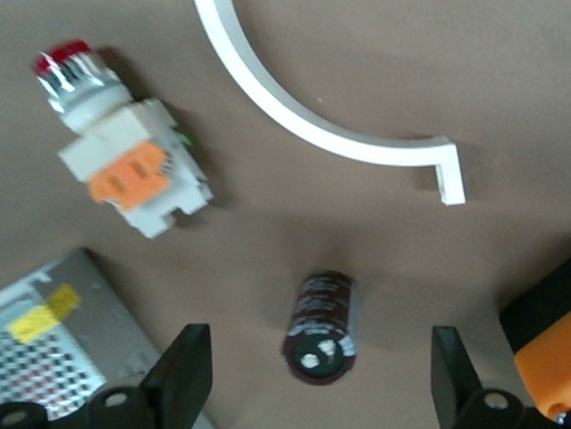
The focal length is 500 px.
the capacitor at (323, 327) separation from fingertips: 3 centimetres
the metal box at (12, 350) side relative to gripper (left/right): Left
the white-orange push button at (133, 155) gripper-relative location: 7 centimetres to the left, 7 centimetres up and 4 centimetres forward
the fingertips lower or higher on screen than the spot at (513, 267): Lower
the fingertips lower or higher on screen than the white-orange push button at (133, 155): Lower
